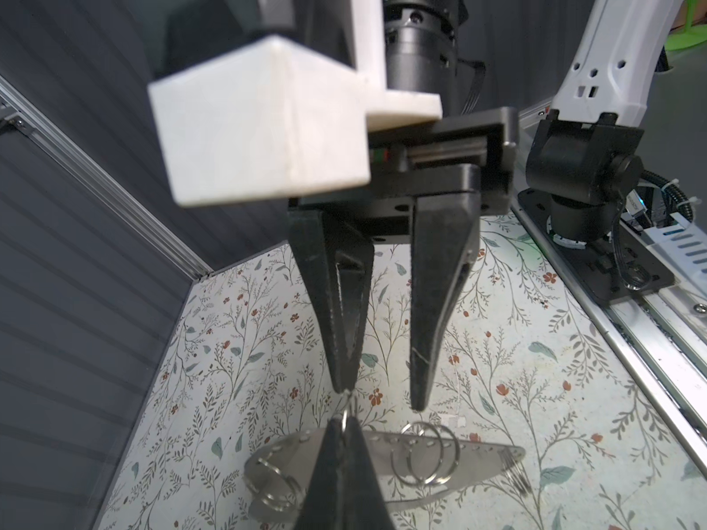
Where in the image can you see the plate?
(486, 458)

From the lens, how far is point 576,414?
0.935 feet

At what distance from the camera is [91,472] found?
0.472 metres

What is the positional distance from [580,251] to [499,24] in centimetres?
38.1

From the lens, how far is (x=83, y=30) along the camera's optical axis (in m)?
0.458

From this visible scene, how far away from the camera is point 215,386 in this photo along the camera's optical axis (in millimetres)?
500

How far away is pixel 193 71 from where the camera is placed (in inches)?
1.79

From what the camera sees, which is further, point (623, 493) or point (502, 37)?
point (502, 37)

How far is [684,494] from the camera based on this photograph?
0.232 meters

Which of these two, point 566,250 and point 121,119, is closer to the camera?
point 566,250

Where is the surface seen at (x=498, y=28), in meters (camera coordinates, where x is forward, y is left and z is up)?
(0.503, -0.238, 0.366)

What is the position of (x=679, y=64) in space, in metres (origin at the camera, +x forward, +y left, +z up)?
(0.499, -0.519, 0.299)

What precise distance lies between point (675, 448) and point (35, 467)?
0.753 m

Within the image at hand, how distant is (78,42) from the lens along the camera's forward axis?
1.534 feet

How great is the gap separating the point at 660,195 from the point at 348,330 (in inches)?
17.75

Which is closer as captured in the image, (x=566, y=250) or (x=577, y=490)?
(x=577, y=490)

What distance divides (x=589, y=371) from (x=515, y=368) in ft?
0.208

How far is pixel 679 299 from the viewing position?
1.007 ft
